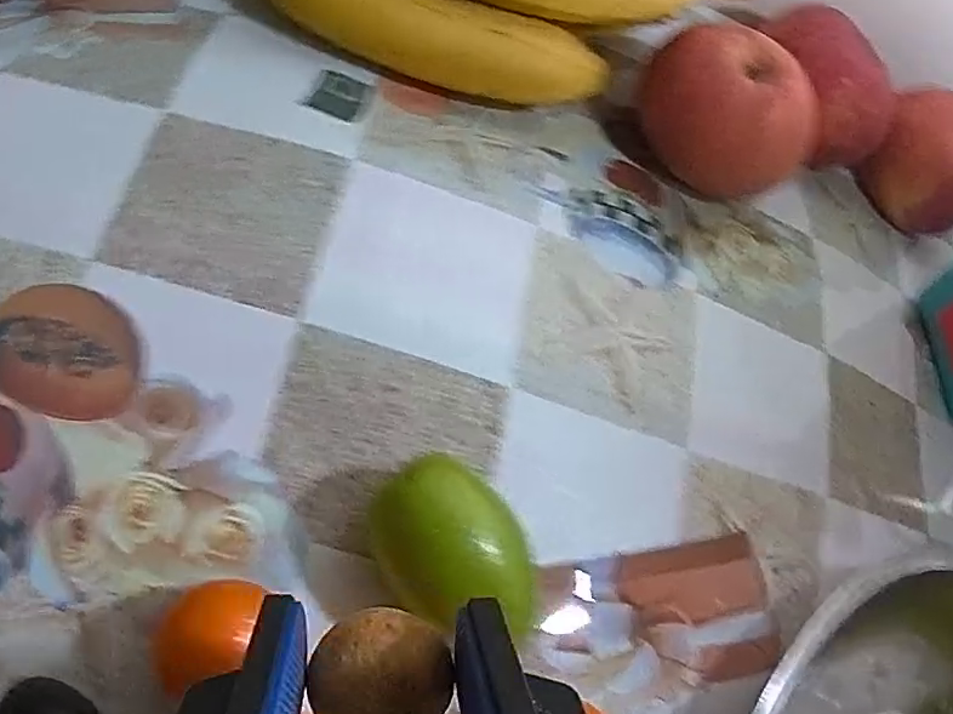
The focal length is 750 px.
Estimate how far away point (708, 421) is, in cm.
23.6
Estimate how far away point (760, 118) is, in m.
0.227
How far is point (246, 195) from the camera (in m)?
0.224
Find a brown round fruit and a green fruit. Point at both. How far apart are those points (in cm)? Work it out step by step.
Brown round fruit: at (382, 669), depth: about 11.5 cm
Green fruit: at (450, 543), depth: about 17.4 cm
Difference across the image: about 2.0 cm
Depth difference = 17.4 - 11.5 = 5.9 cm
Total distance = sqrt(difference across the image^2 + depth difference^2) = sqrt(2.0^2 + 5.9^2) = 6.2 cm
